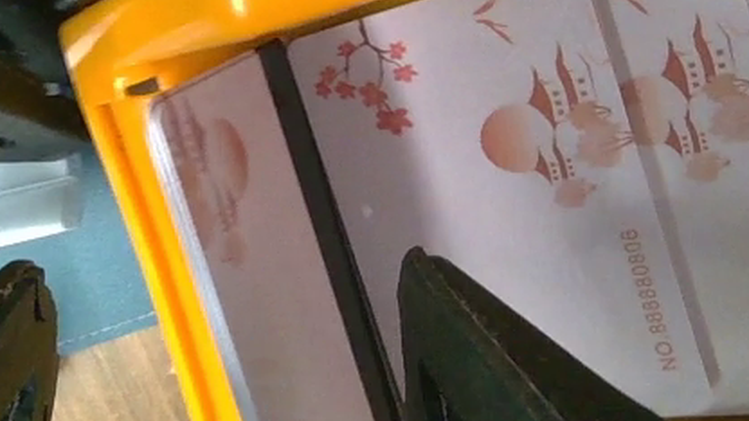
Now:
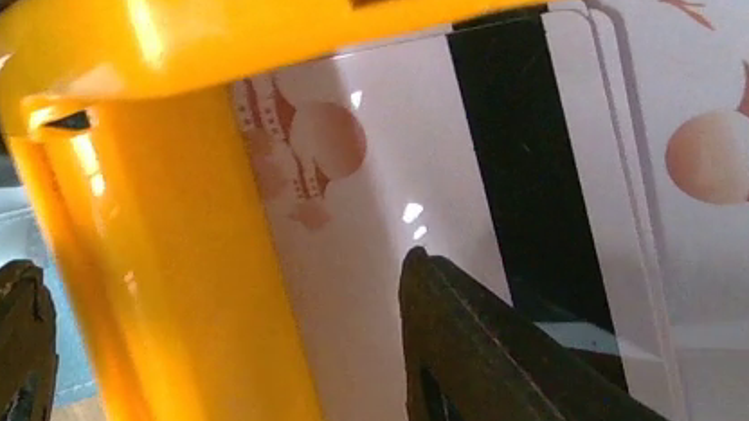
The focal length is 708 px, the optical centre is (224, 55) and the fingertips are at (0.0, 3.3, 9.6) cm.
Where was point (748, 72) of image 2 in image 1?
[670, 47]
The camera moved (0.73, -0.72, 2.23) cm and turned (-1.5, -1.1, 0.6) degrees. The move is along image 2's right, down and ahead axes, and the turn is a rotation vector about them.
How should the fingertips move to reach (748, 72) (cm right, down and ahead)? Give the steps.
Match in image 1: (670, 47)
Lens distortion: small
Corrected for the turn = (670, 47) rotated by (1.5, 1.1, -0.6) degrees = (689, 23)
Disparity in x = 689 − 748 = -59 px
Pixels from centre = 689 − 224 = 465 px
Depth = (focal length × move right − pixels from centre × move ahead) ÷ disparity = (708 × 0.73 − 465 × 2.23) ÷ (-59) = (516.84 − 1036.95) ÷ (-59) = -520.11 ÷ (-59) = 8.8 cm
Right of the camera = (x − centre x) × depth ÷ focal length = (748 − 224) × 8.8 ÷ 708 = 6.5 cm
Down from the camera = (y − centre y) × depth ÷ focal length = (72 − 55) × 8.8 ÷ 708 = 0.2 cm
Offset = (right, down, depth) − fingertips = (6.5, 0.2, 8.8) − (0.0, 3.3, 9.6) = (6.5, -3.1, -0.8) cm
Between the fingers? no
